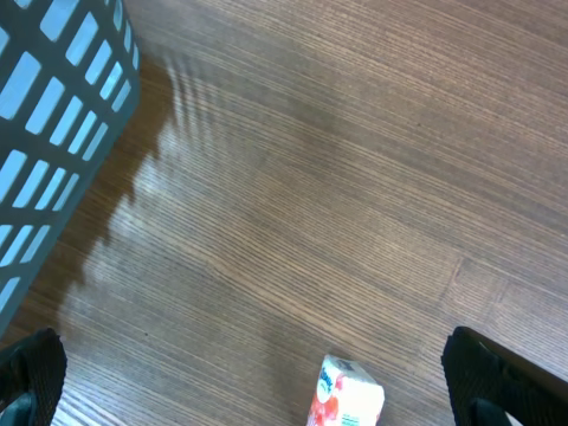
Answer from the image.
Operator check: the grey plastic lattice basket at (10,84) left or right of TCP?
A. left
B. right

A

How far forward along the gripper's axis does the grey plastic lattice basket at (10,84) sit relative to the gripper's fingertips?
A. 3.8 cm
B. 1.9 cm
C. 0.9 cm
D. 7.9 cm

D

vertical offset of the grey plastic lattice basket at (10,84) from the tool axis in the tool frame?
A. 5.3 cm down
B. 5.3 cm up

B

